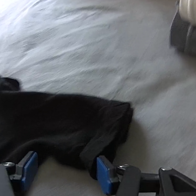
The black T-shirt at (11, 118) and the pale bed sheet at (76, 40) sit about 167 mm from each other.
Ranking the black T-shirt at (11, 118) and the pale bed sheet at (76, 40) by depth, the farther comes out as the pale bed sheet.
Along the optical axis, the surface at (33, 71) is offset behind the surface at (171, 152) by 128 mm.
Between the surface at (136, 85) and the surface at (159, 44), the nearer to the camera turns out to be the surface at (136, 85).
